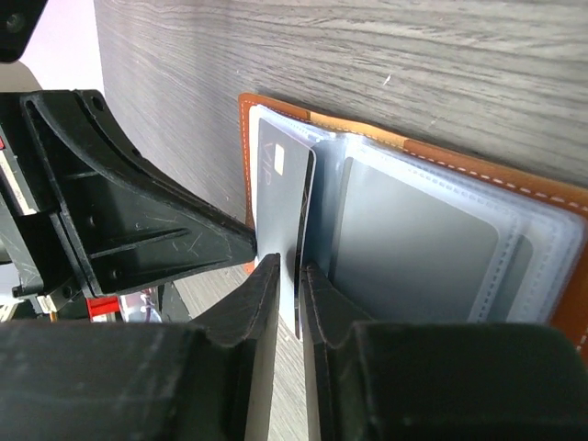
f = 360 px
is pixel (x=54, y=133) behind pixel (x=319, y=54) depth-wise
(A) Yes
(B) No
(A) Yes
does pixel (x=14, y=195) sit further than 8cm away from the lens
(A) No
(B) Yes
(B) Yes
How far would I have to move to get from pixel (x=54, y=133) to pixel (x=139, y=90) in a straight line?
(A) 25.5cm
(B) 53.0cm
(A) 25.5cm
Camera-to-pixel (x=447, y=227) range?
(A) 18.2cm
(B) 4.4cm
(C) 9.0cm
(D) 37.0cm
(C) 9.0cm
